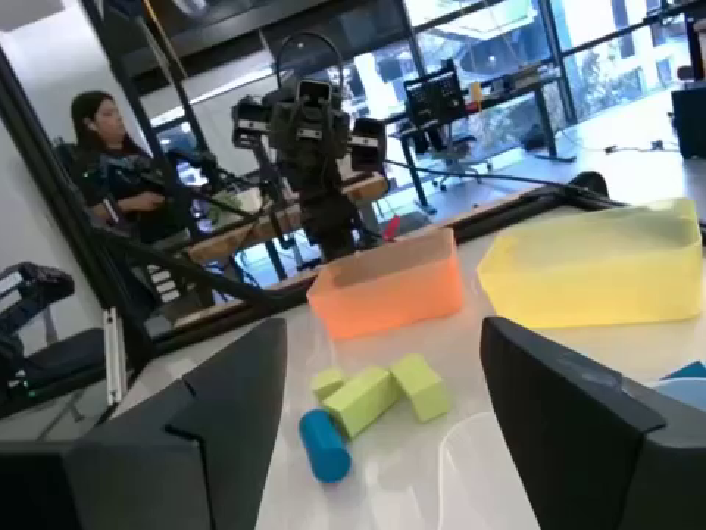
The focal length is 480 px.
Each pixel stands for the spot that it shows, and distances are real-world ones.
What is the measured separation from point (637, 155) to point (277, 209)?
11.242 ft

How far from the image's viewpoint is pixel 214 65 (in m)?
3.97

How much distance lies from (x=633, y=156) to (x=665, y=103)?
0.62m

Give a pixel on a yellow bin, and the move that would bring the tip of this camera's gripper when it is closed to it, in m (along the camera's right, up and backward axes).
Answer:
[605, 265], offset (0.203, 0.017, -0.295)

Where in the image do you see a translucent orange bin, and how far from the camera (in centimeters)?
[389,280], 54.6 centimeters

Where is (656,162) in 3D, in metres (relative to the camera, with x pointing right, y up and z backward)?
(2.281, 0.768, -3.573)

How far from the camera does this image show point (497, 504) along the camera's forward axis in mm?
297

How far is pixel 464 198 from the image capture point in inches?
159.54

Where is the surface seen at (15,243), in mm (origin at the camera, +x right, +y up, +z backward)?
(-1709, 108, -2394)

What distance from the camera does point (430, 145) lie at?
435.4 centimetres

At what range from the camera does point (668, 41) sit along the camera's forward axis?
3.90 meters

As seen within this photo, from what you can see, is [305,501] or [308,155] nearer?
[305,501]

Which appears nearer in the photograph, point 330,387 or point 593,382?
point 593,382

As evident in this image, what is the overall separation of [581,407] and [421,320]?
0.49m

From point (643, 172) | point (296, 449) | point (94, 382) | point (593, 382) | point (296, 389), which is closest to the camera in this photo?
point (593, 382)

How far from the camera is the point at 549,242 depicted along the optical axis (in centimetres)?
52.9

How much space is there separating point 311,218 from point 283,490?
43.0 cm

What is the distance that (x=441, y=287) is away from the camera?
540 millimetres

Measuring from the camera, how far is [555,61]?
4172 mm
